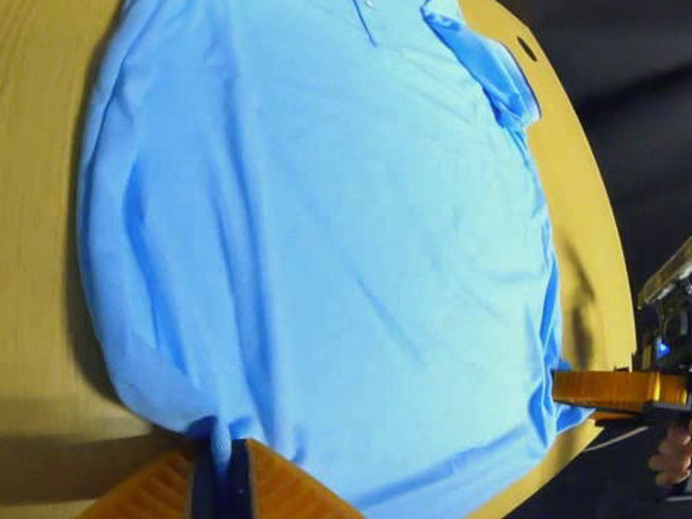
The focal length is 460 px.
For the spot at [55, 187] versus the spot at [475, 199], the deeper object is the spot at [475, 199].
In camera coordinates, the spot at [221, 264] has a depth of 169 mm.
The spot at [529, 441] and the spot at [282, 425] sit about 239 mm from each other.
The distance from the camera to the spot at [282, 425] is 171 mm.
